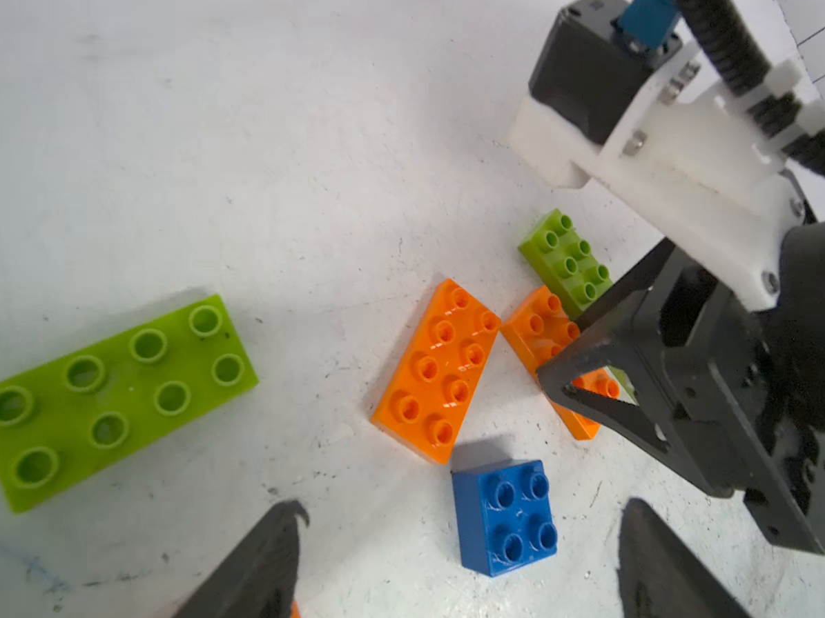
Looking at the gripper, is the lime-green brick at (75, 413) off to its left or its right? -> The lime-green brick at (75, 413)? left.
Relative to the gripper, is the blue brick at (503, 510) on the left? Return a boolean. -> false
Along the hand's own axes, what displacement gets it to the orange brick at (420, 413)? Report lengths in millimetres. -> Shift 5 millimetres to the left, 36 millimetres down and 63 millimetres forward.
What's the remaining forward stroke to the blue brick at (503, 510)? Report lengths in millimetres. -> That'd be 48 millimetres.
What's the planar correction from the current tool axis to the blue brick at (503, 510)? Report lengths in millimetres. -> The alignment correction needed for the blue brick at (503, 510) in the end effector's frame is 25 millimetres to the right and 65 millimetres down.
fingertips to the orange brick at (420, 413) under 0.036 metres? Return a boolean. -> false
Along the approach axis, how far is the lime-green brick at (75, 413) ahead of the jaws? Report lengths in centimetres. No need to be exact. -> 3 centimetres along the approach axis.
